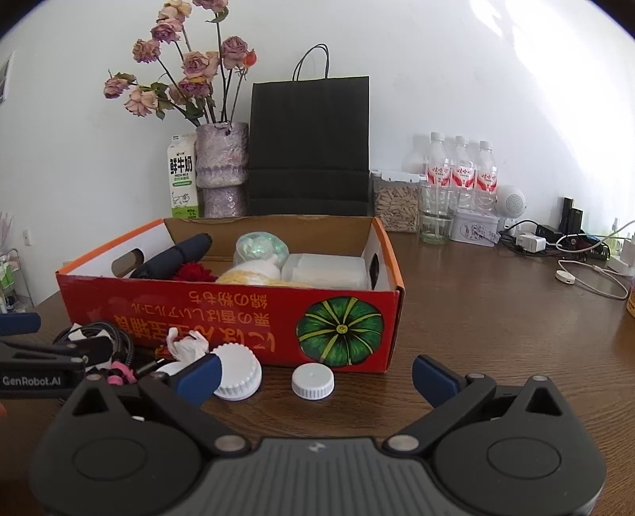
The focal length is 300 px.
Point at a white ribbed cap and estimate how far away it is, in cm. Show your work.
Location: (312, 380)
Edge pixels: (291, 381), (333, 381)
Span in the image = 333 − 291 = 42 px
True span ≈ 2.9 cm
Depth = focal length × true span ÷ span in the image = 300 × 2.9 ÷ 42 = 20.7 cm
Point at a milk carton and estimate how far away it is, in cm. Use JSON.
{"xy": [181, 158], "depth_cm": 61.1}
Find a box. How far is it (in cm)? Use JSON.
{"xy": [283, 323], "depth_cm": 20.1}
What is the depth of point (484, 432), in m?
0.054
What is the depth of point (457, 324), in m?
0.277
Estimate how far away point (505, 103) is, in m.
0.512
